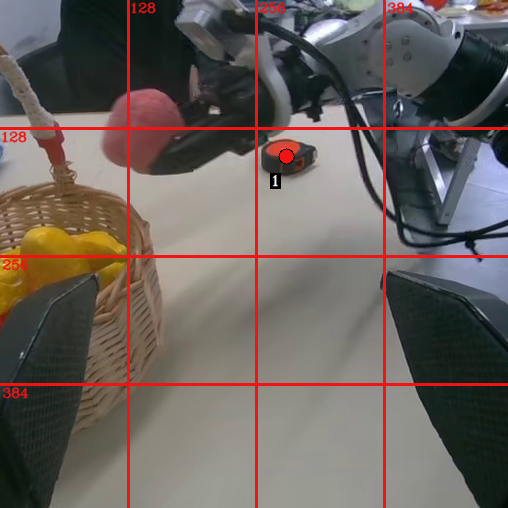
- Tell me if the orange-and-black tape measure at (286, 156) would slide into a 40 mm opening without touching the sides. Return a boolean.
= false
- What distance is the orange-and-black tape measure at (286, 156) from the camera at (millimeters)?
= 535
